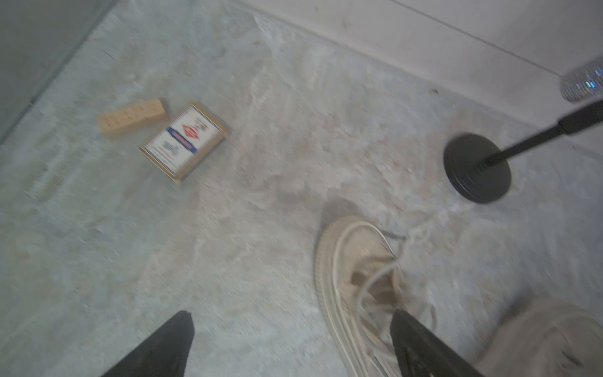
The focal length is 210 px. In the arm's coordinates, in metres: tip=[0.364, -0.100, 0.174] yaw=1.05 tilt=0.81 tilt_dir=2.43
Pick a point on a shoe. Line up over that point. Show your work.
Shoe: at (359, 276)
Where the gripper would land: (265, 290)
Offset right in the picture ≈ 0.111 m
Offset up in the picture ≈ 0.013 m
Picture right, in the arm's axes = (cos(yaw), sin(yaw)) = (cos(1.05), sin(1.05)) = (0.498, 0.867)
Picture up, in the arm's axes = (-sin(yaw), cos(yaw)) = (-0.867, 0.498)
Move = offset right × picture right + offset up × picture up = 0.111 × (0.498, 0.867) + 0.013 × (-0.867, 0.498) = (0.044, 0.103) m
Target = tip + move = (0.364, -0.100) + (0.044, 0.103) = (0.408, 0.003) m
Length of the move = √(0.044² + 0.103²) = 0.112 m
Lined up already (within 0.02 m)? 0.112 ≥ 0.02, so no
